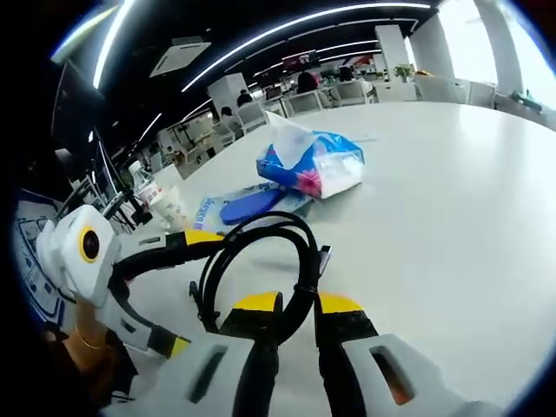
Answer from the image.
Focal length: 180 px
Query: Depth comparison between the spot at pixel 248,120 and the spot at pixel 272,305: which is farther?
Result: spot at pixel 248,120
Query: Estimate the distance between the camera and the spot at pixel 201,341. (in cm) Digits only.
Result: 5.2
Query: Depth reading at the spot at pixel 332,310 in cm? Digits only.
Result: 8.3
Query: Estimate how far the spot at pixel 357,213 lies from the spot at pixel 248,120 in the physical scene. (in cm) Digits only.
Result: 309.3
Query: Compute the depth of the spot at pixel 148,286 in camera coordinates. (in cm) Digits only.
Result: 23.1
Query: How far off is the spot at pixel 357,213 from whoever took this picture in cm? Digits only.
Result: 21.6
